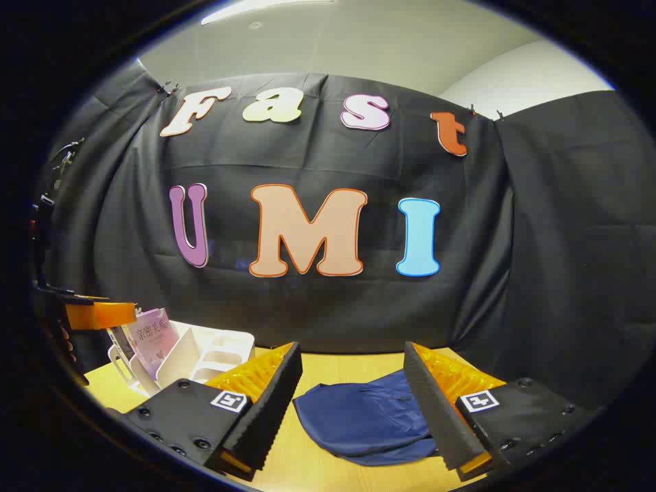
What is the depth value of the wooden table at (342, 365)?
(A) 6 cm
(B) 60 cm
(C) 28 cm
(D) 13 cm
B

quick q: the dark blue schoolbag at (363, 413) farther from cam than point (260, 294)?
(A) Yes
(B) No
B

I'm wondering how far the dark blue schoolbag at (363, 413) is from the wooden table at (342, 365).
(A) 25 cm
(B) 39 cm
A

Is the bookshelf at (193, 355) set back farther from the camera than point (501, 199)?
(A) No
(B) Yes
A

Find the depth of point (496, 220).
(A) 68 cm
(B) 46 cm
A

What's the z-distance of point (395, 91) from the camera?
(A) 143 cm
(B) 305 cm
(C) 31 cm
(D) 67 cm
D

